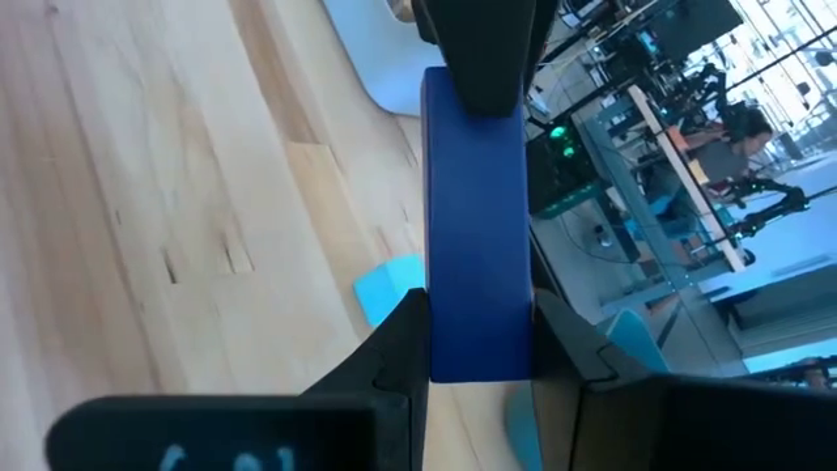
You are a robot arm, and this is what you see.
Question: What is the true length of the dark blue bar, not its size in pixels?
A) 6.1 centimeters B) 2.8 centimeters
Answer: A)

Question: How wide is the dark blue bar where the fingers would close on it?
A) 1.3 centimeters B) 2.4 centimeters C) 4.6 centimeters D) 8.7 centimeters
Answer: B)

